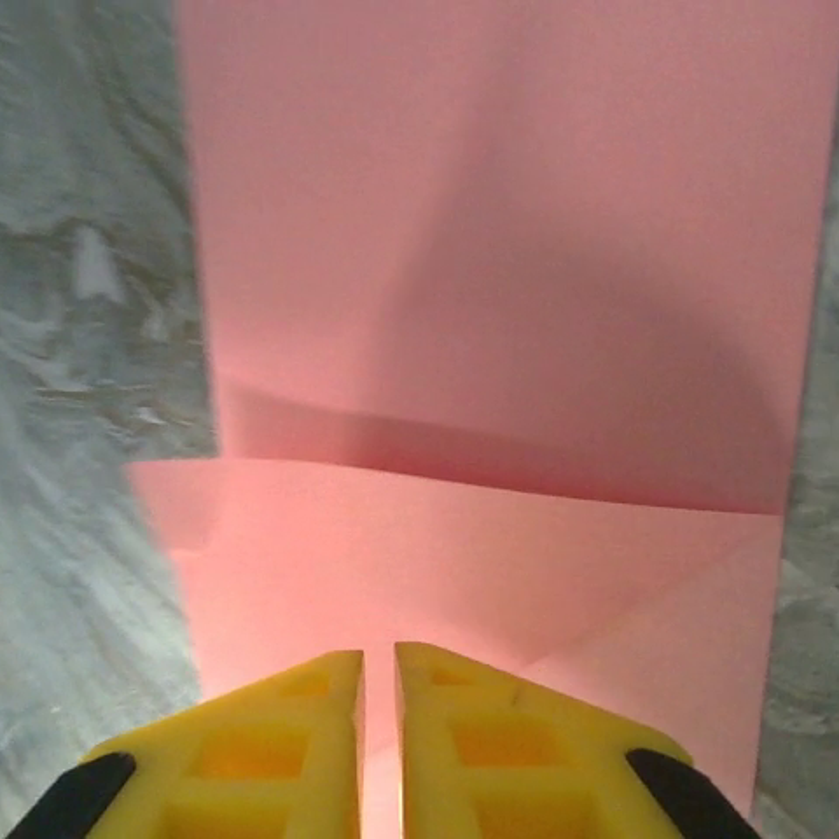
the paper @ (x=633, y=607) relative offset (hand frame):
0.033m right, 0.012m up, 0.000m forward
